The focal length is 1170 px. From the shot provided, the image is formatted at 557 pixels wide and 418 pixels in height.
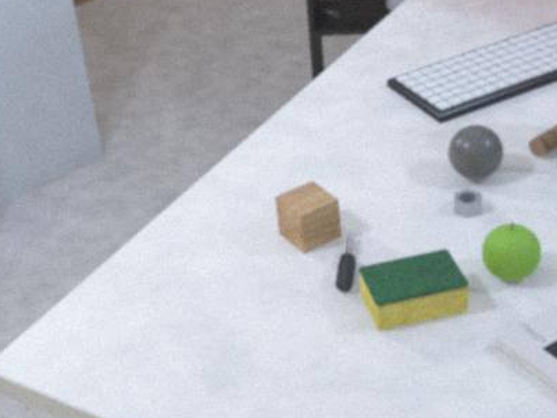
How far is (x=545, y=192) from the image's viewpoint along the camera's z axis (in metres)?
1.398

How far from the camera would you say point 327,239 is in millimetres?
1346

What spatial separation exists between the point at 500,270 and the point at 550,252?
0.305 ft

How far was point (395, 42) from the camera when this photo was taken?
5.787 feet

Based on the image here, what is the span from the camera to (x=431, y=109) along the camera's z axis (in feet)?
5.117

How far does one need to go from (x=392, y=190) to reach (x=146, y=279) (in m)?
0.324

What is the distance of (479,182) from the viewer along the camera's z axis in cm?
142.7

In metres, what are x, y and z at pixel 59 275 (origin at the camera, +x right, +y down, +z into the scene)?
(-0.520, 0.158, 2.760)

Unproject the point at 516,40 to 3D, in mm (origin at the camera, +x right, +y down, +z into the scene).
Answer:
(345, -244, 1696)

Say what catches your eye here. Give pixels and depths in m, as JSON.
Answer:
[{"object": "keyboard", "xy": [497, 71], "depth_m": 1.623}, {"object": "sponge", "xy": [413, 289], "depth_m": 1.203}, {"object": "nut", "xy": [467, 203], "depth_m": 1.363}, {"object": "cube", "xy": [309, 217], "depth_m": 1.314}]

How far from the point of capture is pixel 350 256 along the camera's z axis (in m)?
1.296

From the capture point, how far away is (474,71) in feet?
5.345

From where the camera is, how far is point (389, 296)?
119.7 centimetres
